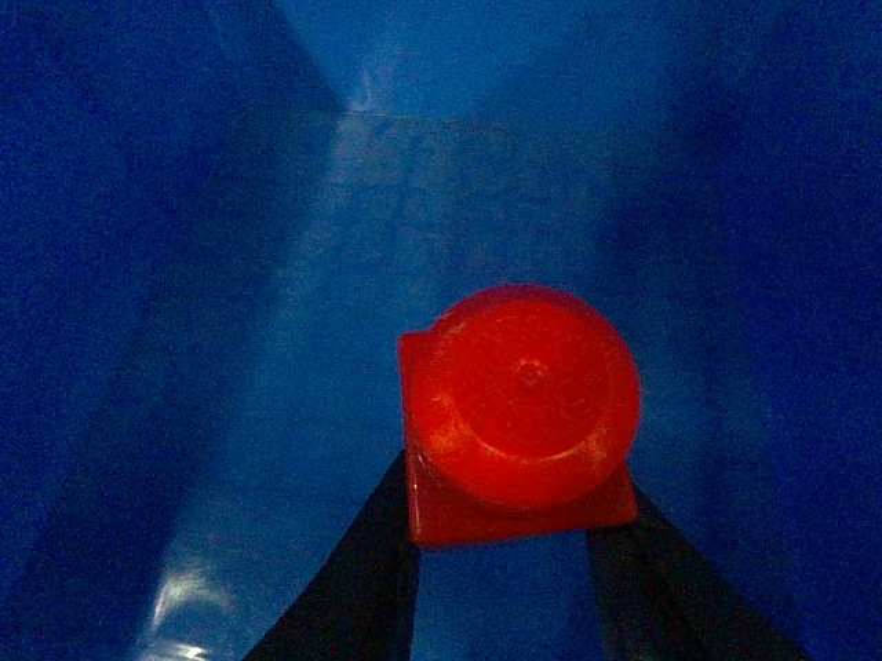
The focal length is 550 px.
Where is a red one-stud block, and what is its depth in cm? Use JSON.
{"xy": [521, 386], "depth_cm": 7.1}
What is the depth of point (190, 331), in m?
0.282
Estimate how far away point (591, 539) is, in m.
0.088
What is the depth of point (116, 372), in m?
0.269
